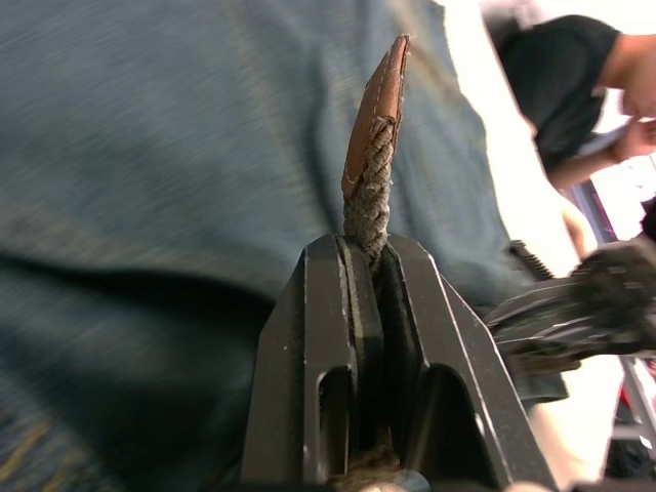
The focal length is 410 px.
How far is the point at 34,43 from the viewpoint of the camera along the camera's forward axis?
0.107 m

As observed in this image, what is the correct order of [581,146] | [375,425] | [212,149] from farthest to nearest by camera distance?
[581,146] > [212,149] > [375,425]

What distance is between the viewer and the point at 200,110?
14.1cm

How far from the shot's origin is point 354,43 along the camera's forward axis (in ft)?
0.794

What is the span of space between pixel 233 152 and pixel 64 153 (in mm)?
56

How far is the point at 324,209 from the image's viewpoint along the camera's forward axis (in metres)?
0.172

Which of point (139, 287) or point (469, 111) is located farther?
point (469, 111)

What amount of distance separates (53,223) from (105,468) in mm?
57

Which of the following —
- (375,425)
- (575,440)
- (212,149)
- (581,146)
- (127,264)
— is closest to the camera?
(375,425)

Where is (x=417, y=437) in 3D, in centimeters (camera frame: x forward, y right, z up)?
(6.1, 1.3, -2.9)

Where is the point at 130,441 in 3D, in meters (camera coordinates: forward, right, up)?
(0.094, -0.046, -0.046)

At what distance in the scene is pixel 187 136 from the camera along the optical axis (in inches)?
5.18

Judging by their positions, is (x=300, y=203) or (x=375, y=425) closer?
(x=375, y=425)

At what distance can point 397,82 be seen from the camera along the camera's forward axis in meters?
0.085

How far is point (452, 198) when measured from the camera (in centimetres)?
28.3

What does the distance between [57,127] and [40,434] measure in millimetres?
73

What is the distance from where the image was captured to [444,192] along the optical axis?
276 mm

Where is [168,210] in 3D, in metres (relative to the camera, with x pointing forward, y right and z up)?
(0.114, -0.045, 0.010)

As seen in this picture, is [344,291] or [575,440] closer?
[344,291]

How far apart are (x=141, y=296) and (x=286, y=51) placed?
0.461 feet

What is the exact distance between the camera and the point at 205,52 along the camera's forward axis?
0.153m

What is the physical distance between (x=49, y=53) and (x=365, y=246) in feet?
0.336
